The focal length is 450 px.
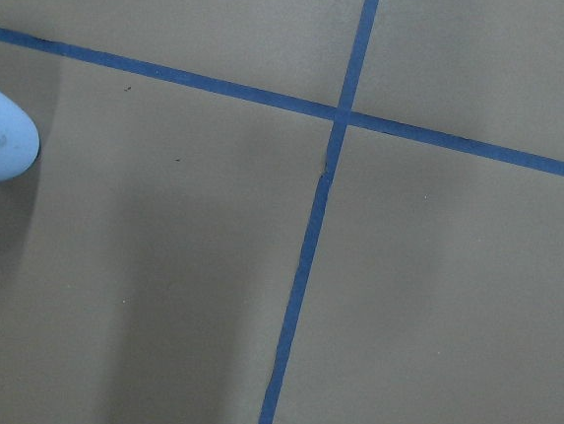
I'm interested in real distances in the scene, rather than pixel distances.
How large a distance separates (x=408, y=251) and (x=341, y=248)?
4.9 centimetres

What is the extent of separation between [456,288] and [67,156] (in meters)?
0.303

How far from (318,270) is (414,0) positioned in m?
0.209

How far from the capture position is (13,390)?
0.344 m

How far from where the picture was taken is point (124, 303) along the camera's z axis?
1.115 ft

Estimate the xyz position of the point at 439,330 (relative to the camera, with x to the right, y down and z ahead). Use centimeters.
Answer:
(11.4, 8.6, 33.3)

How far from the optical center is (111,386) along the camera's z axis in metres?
0.341

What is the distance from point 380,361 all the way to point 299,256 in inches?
3.77

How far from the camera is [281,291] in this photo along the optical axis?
0.336m

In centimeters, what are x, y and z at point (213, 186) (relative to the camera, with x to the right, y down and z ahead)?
(-5.1, -1.9, 33.6)

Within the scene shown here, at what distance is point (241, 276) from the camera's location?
13.25 inches

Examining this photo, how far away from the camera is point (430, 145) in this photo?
33.0 cm

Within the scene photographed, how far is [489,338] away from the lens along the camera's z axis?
1.088 feet

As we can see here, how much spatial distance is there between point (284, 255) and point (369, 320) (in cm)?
7.8

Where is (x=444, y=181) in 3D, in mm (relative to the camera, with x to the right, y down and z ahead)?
(118, -22, 330)

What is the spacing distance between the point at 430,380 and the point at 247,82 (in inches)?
10.04

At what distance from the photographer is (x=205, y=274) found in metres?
0.337

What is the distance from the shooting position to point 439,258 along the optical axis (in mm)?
332
